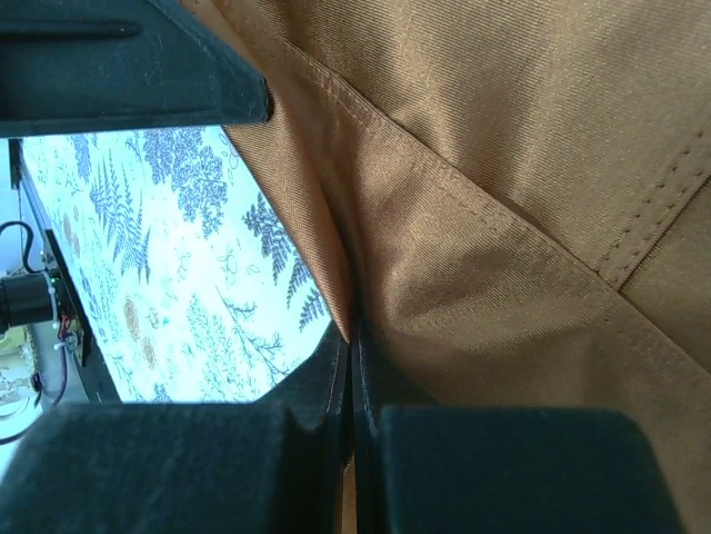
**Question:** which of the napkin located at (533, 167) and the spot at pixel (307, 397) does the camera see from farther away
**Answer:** the napkin located at (533, 167)

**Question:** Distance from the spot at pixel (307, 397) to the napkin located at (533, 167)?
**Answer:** 7.3cm

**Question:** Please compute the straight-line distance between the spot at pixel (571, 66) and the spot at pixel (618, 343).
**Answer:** 6.1cm

